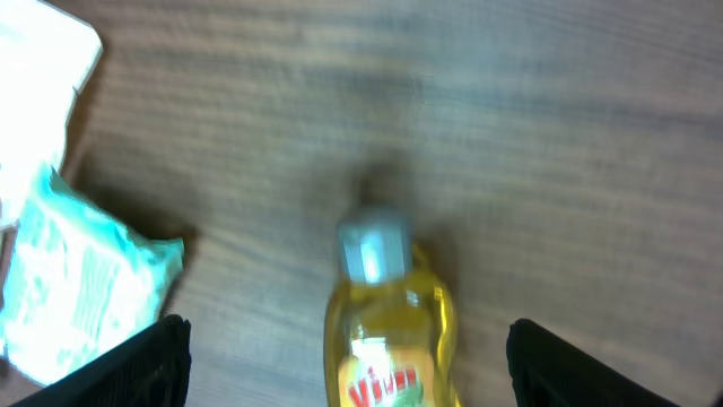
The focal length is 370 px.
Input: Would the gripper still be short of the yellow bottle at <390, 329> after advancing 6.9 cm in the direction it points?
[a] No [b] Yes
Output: a
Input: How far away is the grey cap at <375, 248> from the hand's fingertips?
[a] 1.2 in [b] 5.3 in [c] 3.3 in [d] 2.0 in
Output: d
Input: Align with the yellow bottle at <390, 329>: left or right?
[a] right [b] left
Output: a
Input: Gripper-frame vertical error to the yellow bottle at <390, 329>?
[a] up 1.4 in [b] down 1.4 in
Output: b
